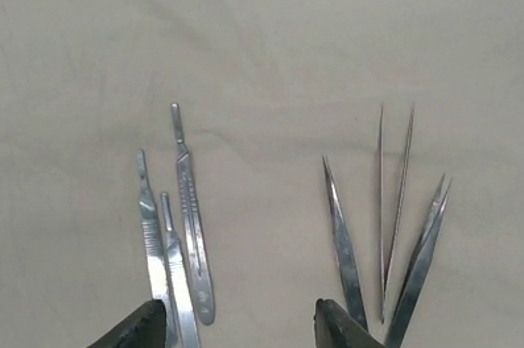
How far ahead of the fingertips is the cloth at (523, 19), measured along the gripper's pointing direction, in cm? 20.3 cm or so.
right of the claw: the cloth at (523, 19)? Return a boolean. True
